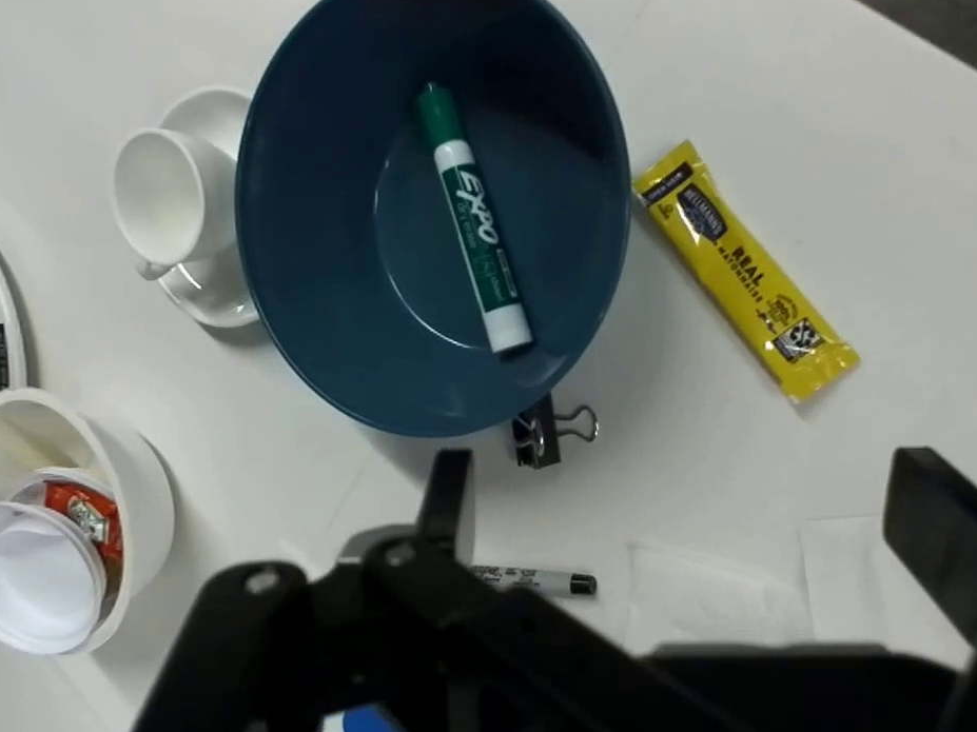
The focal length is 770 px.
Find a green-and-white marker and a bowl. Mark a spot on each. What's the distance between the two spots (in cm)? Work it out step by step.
Green-and-white marker: pixel (462, 177), depth: about 33.7 cm
Bowl: pixel (349, 245), depth: about 35.8 cm
Difference across the image: about 6.0 cm
Depth difference = 35.8 - 33.7 = 2.1 cm
Straight-line distance = sqrt(difference across the image^2 + depth difference^2) = sqrt(6.0^2 + 2.1^2) = 6.4 cm
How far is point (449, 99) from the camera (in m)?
0.342
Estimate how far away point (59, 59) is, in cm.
46.2
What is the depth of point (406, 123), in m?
0.356
